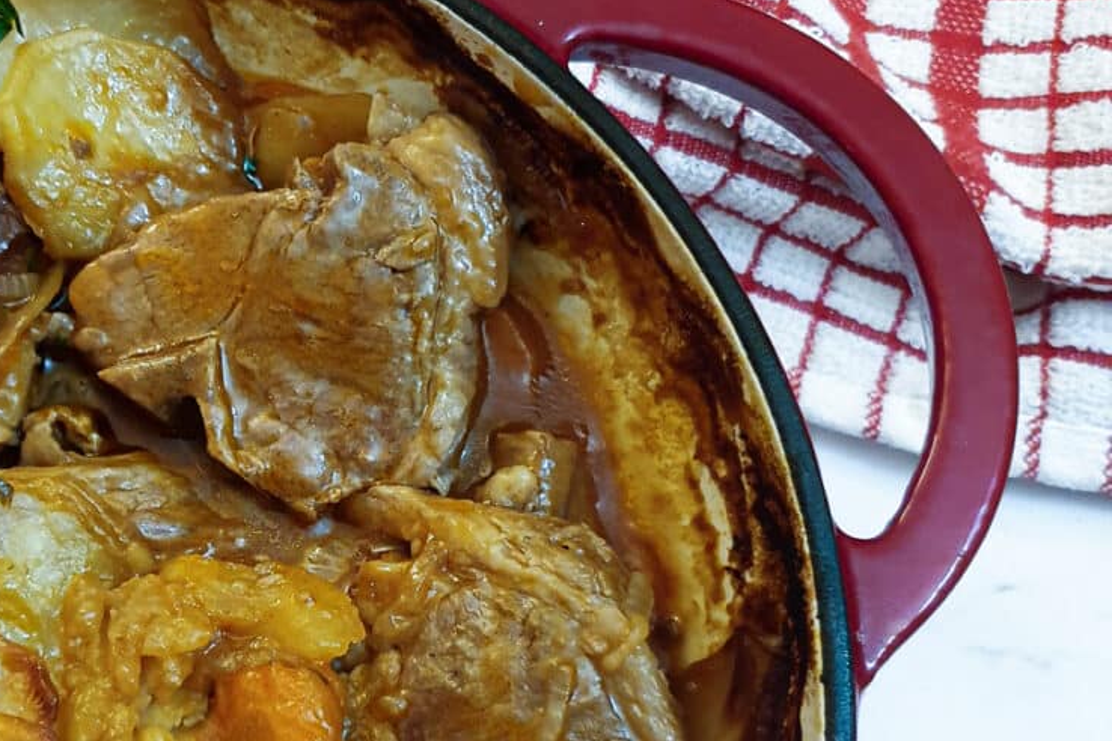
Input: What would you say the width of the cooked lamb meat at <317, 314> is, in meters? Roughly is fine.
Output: roughly 0.06 meters
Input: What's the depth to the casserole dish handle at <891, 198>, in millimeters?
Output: roughly 385 millimeters
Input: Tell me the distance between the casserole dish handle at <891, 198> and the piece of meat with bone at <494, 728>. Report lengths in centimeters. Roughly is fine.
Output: roughly 12 centimeters
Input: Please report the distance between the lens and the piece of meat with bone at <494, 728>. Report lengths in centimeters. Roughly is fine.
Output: roughly 39 centimeters
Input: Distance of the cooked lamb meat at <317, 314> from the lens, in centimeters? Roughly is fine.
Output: roughly 42 centimeters
